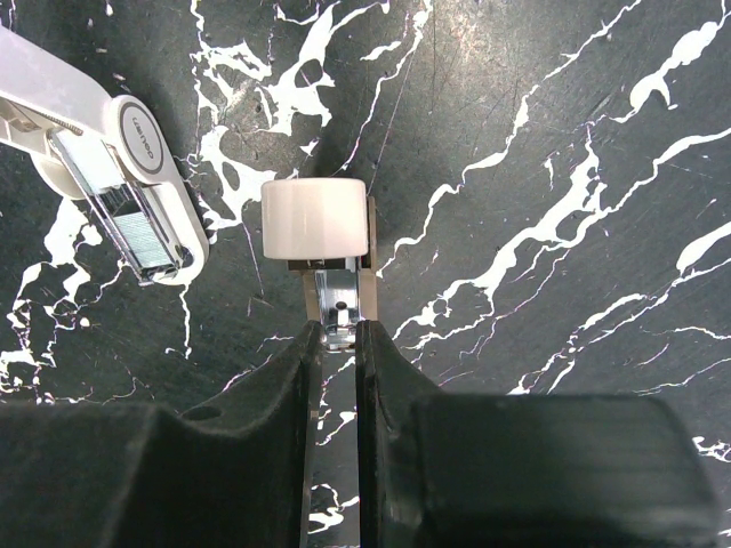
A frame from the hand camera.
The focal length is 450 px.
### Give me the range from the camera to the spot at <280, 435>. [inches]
2.4

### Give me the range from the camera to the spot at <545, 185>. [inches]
6.2

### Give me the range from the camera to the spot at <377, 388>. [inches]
3.4

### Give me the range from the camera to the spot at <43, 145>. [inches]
4.9

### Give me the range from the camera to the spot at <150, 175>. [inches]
5.2

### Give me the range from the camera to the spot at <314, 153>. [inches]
5.9

